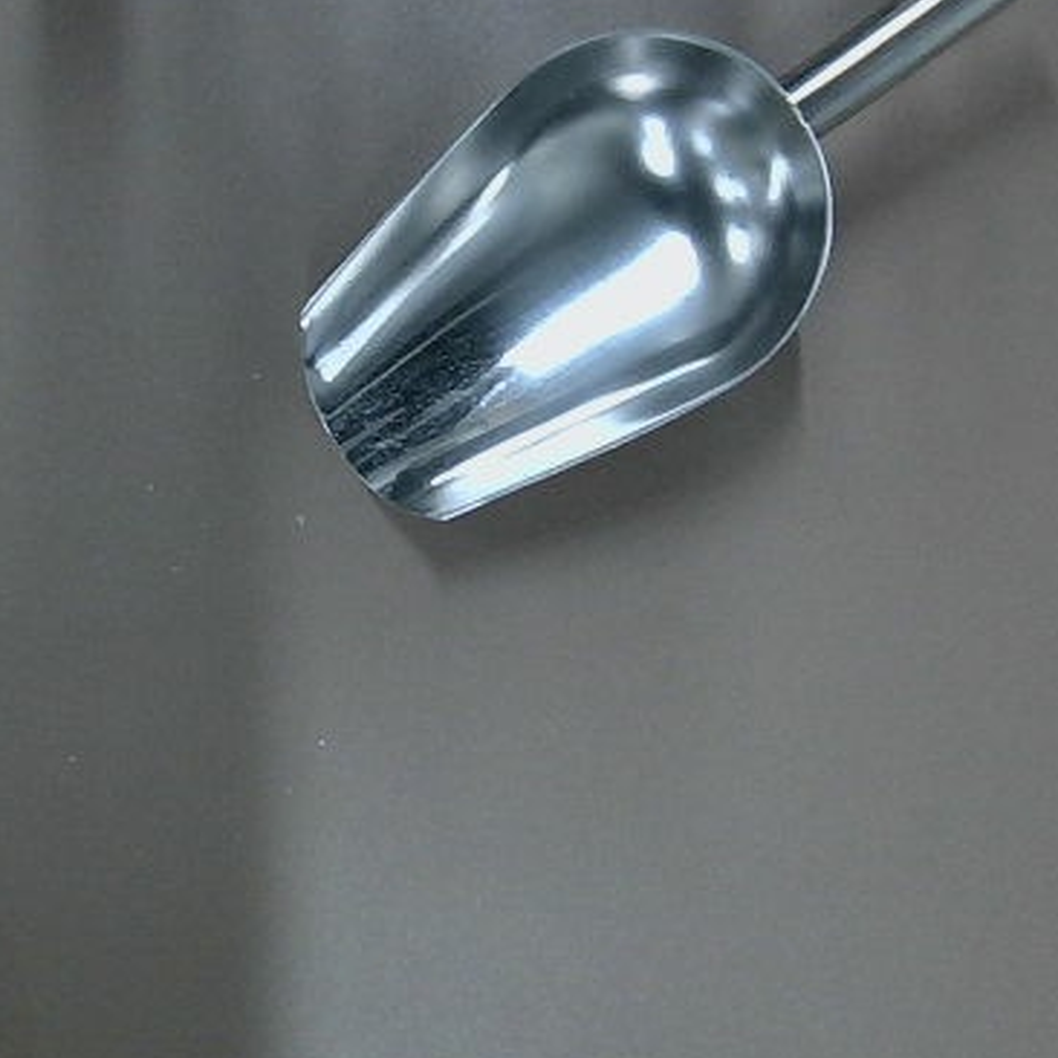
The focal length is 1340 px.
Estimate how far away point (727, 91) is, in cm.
34.1
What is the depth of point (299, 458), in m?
0.38
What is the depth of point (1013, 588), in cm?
37.2
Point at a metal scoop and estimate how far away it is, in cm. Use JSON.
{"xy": [614, 247], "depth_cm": 35.4}
